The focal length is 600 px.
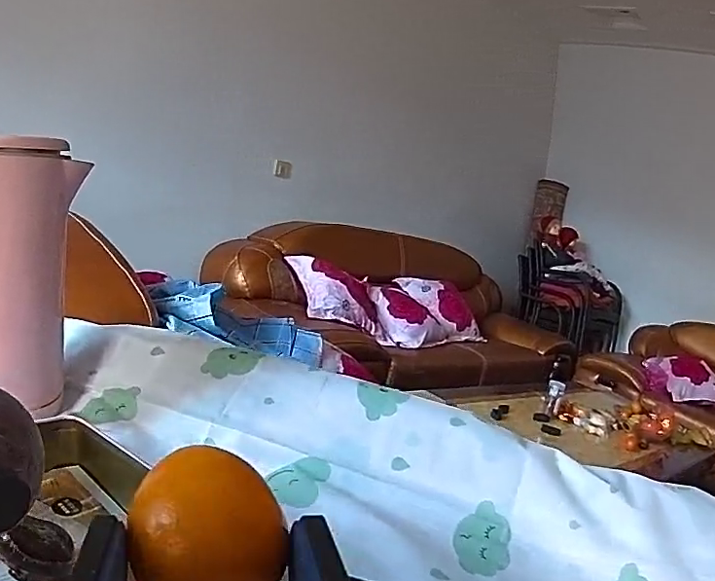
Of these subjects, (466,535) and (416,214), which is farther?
(416,214)

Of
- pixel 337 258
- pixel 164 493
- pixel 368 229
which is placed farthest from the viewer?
pixel 368 229

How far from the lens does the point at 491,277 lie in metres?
4.380

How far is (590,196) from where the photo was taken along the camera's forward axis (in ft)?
14.466

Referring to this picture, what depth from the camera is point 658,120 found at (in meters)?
4.000

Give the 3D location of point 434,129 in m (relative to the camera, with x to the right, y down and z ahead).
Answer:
(0.530, -1.037, 3.785)

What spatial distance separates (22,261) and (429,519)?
352 mm

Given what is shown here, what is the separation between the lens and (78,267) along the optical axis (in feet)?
4.414

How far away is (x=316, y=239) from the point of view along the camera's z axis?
9.925 ft

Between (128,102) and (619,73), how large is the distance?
12.069 ft

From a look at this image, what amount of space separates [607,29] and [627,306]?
2057mm

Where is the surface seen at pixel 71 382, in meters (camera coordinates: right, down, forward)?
(-0.256, 0.081, 0.490)

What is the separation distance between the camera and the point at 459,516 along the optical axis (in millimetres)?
407

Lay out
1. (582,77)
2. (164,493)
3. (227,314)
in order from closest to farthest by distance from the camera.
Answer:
(164,493)
(227,314)
(582,77)

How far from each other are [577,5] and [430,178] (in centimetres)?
179.1

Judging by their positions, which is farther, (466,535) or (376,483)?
(376,483)

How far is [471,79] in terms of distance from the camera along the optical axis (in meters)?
3.957

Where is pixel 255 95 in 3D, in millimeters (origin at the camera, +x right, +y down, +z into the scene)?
(-474, -998, 2911)

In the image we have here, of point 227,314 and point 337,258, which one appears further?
point 337,258

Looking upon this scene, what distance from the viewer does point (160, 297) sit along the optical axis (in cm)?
156.2

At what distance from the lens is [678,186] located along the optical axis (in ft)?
12.750

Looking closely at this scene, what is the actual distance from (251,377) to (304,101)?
284.6 centimetres

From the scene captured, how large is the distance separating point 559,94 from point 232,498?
511.0 centimetres
